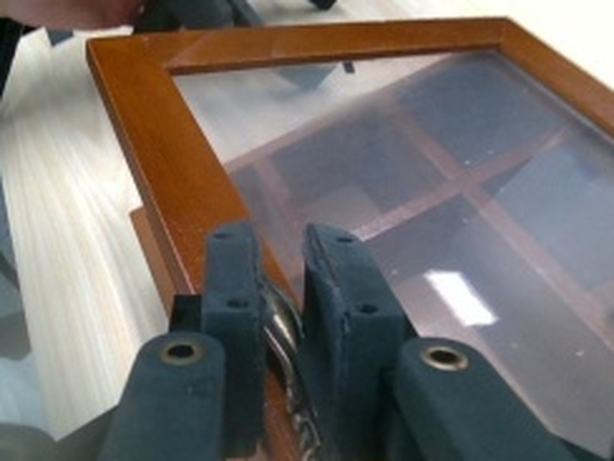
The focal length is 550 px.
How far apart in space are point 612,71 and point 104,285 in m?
0.300

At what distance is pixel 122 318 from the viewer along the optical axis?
27.2 cm

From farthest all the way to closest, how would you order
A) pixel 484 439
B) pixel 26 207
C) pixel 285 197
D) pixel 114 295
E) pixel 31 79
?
pixel 31 79
pixel 26 207
pixel 114 295
pixel 285 197
pixel 484 439

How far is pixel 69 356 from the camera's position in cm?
26.4

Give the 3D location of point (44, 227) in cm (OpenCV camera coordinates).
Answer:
(-16.0, -0.2, 31.4)

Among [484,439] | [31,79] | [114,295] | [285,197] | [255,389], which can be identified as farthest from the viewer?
[31,79]

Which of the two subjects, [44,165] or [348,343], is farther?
[44,165]

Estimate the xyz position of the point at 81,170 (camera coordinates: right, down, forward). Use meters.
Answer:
(-0.146, -0.039, 0.337)

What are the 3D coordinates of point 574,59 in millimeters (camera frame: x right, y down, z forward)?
(149, -97, 333)

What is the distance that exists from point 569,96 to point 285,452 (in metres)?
0.242

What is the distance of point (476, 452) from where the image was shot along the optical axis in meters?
0.057

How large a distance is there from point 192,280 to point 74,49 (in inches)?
14.09

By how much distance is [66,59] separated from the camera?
0.410 metres

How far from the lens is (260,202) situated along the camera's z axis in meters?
0.182

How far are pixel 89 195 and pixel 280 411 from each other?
26.5 cm

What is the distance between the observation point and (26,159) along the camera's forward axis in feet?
1.150

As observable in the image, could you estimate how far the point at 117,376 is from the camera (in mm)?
254

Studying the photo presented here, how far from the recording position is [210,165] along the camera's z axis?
0.585 ft

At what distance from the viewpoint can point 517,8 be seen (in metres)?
0.366

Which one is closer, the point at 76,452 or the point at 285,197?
the point at 76,452

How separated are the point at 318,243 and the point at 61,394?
21.1cm

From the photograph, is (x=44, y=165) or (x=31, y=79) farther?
(x=31, y=79)
